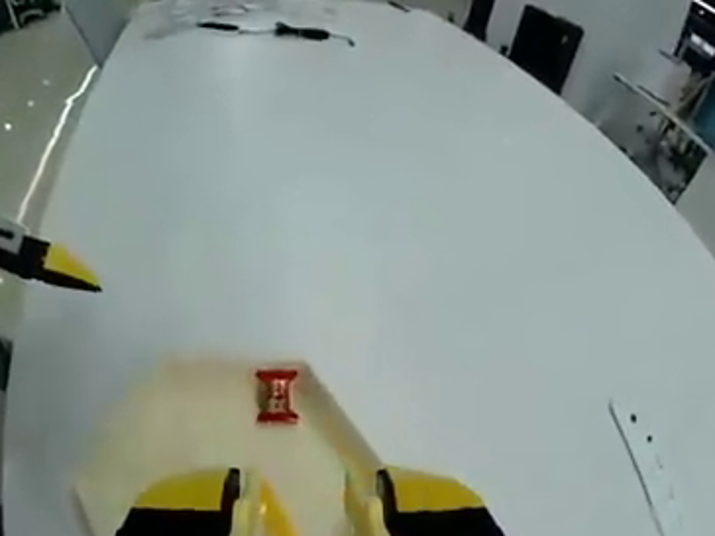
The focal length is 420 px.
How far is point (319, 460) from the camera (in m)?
0.291
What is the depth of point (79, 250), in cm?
40.2
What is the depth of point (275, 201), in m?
0.483
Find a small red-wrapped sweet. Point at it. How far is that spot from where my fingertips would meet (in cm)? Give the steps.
Where the fingertips would meet: pixel (346, 456), depth ≈ 12.8 cm
Small red-wrapped sweet: pixel (274, 381), depth ≈ 30.8 cm
Ahead = object depth - fingertip depth = 30.8 - 12.8 = 18.0 cm
Right of the fingertips ≈ -4.0 cm
Down from the fingertips ≈ 1.6 cm
Straight-line distance = sqrt(ahead^2 + right^2 + down^2) = sqrt(18.0^2 + (-4.0)^2 + 1.6^2) = 18.5 cm
